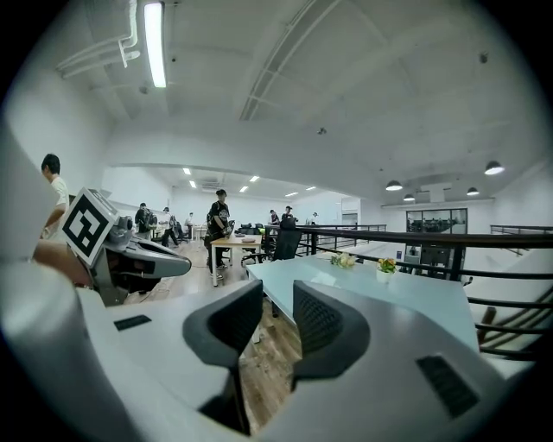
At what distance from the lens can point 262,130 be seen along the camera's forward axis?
2676 millimetres

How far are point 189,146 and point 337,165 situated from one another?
3.931 metres

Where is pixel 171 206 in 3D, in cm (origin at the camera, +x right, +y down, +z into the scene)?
(-513.3, -55.7, 525.2)

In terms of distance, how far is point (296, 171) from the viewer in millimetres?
3178

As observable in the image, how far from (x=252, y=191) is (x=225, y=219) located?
3.803 meters

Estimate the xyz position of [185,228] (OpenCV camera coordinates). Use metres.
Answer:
(-4.479, 0.488, 5.523)

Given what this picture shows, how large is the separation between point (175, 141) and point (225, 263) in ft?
9.616

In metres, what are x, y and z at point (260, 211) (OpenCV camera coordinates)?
(-0.813, -0.337, 6.014)

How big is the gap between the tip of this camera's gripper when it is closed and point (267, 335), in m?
1.422

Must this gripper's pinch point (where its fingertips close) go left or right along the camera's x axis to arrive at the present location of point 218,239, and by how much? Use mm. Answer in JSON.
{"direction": "left", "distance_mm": 1099}

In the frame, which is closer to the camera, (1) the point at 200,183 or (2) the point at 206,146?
(2) the point at 206,146

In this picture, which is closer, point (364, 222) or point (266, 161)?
point (266, 161)

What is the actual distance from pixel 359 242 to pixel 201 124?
21.623ft

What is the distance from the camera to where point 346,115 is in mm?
2271

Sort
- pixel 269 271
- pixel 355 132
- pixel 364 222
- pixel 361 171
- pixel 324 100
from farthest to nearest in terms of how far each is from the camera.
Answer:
pixel 364 222 → pixel 361 171 → pixel 355 132 → pixel 324 100 → pixel 269 271

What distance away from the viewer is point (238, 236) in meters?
2.688

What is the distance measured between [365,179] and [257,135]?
4285mm

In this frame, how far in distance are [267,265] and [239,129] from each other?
285.9 centimetres

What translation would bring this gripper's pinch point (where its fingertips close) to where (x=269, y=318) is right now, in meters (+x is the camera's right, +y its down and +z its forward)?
(-0.093, 1.095, 1.157)

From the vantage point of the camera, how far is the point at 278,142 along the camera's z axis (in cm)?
287.2

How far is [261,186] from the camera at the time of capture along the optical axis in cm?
589.0

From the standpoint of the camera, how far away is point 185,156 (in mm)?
2054

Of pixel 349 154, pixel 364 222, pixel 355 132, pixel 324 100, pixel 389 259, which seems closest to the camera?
pixel 389 259

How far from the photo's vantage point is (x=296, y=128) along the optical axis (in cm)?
296.2

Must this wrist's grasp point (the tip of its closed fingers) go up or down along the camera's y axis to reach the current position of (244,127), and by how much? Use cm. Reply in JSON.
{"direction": "up", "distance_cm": 207.8}

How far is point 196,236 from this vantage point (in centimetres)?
526.8

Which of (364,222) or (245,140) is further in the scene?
(364,222)
